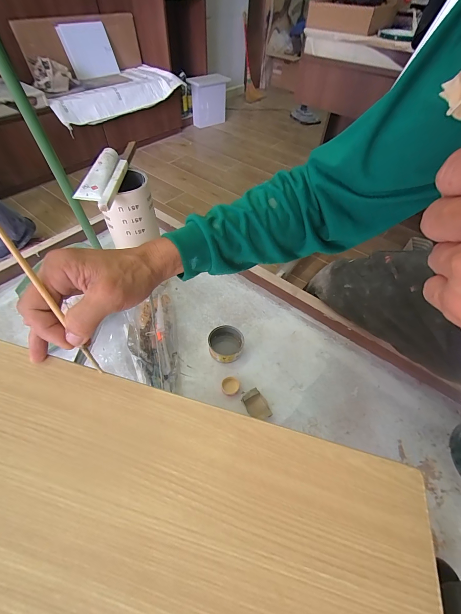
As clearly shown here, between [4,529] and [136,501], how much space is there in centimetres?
8.5

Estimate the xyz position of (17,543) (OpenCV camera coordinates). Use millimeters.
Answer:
(-139, 155, 175)

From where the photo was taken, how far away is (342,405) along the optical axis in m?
0.598

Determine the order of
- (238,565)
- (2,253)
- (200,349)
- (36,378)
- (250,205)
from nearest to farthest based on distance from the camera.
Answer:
(238,565), (36,378), (250,205), (200,349), (2,253)

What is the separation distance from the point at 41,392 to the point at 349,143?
1.202ft

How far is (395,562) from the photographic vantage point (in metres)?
0.178

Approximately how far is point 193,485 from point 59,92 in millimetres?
2334

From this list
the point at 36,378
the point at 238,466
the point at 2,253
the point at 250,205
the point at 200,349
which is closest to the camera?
the point at 238,466

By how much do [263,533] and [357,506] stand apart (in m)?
0.072

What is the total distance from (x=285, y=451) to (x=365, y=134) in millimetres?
285

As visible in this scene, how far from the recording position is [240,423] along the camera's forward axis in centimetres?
22.9

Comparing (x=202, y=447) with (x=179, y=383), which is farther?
(x=179, y=383)

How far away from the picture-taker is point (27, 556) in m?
0.171

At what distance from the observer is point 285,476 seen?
0.205 m

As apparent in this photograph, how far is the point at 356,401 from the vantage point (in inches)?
23.82

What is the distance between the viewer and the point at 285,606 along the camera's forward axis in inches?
6.44

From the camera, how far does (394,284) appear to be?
0.530 meters

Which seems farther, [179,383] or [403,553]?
[179,383]

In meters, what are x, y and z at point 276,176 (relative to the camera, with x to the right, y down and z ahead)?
(0.053, -0.151, 0.311)

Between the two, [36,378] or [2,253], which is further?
[2,253]

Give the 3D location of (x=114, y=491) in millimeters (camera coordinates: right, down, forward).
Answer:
(-84, 134, 195)

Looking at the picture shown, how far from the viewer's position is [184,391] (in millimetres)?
597

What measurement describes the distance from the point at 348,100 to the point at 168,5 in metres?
1.568
